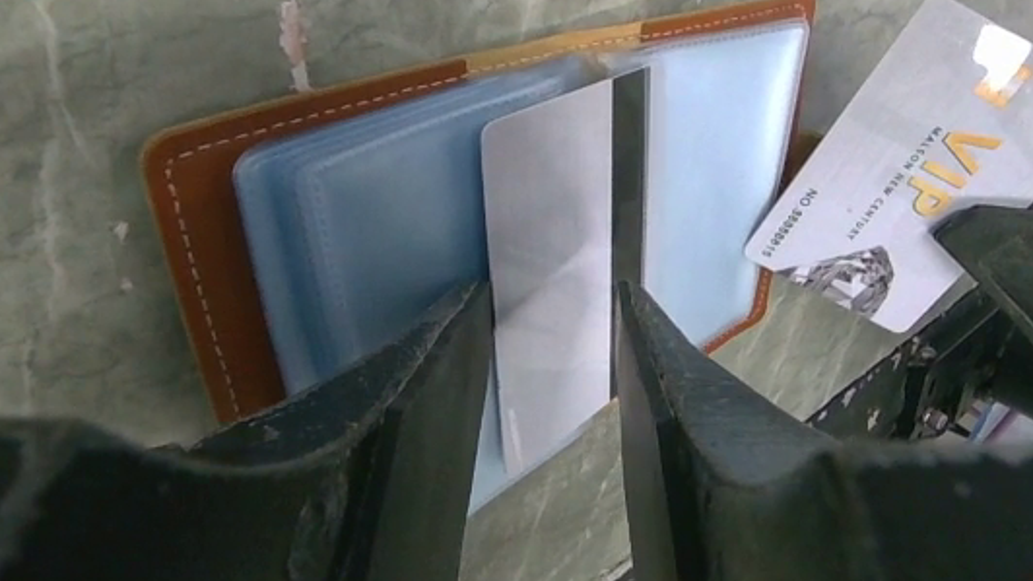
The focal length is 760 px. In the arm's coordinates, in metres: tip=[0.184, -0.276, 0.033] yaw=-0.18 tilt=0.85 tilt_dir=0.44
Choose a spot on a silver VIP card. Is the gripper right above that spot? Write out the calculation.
Silver VIP card: pixel (933, 156)
Spot straight below the gripper: (534, 275)
Error right in the image ≈ 0.099 m
Error up in the image ≈ 0.012 m
Image right, in the arm's axes = (cos(yaw), sin(yaw)) = (cos(-0.18), sin(-0.18)) = (0.984, -0.179)
Image up, in the arm's axes = (-sin(yaw), cos(yaw)) = (0.179, 0.984)
Move = error right × image right + error up × image up = 0.099 × (0.984, -0.179) + 0.012 × (0.179, 0.984) = (0.100, -0.006) m
New position = tip + move = (0.184, -0.276) + (0.100, -0.006) = (0.284, -0.282) m
Distance to move = √(0.100² + (-0.006)²) = 0.100 m
Lined up (within 0.02 m)? 0.100 ≥ 0.02, so no
